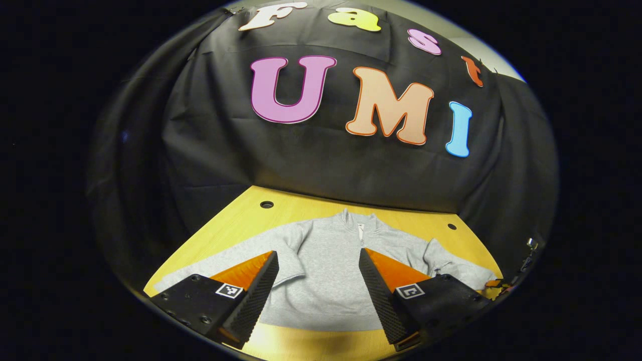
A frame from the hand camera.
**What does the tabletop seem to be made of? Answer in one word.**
Wood

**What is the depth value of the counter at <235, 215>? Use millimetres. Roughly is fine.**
about 503 millimetres

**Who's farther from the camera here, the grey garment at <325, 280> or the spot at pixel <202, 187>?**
the spot at pixel <202, 187>

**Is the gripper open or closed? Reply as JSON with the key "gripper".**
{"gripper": "open"}

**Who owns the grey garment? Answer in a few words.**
Can't tell from the photo.

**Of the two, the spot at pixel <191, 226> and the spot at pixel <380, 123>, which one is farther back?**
the spot at pixel <191, 226>

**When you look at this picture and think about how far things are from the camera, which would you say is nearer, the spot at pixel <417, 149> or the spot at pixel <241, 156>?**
the spot at pixel <417, 149>

